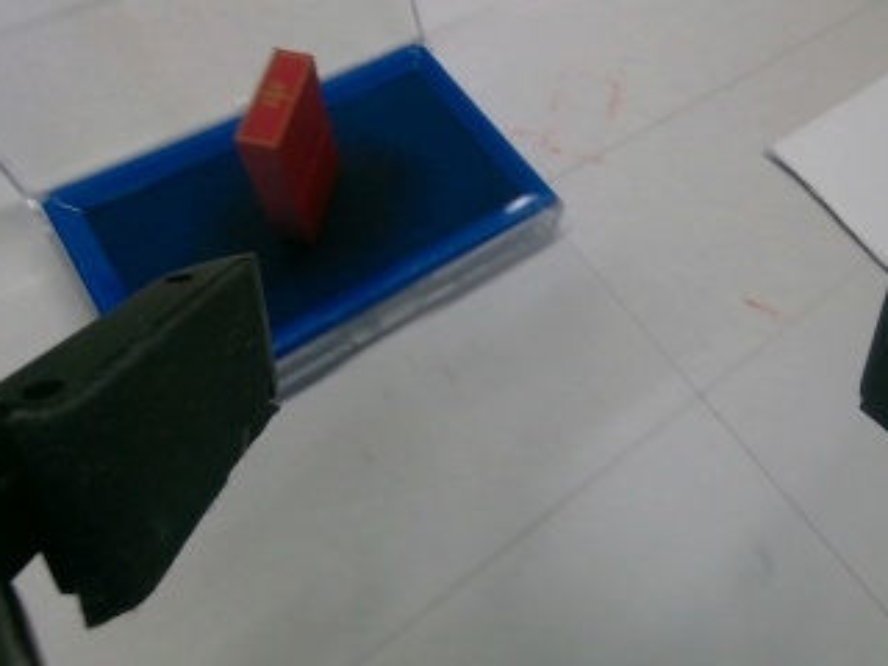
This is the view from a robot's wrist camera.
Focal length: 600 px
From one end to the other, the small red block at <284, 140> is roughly 0.048 m.
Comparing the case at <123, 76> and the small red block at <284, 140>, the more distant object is the case.
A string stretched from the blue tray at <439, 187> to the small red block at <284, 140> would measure 0.056 m.
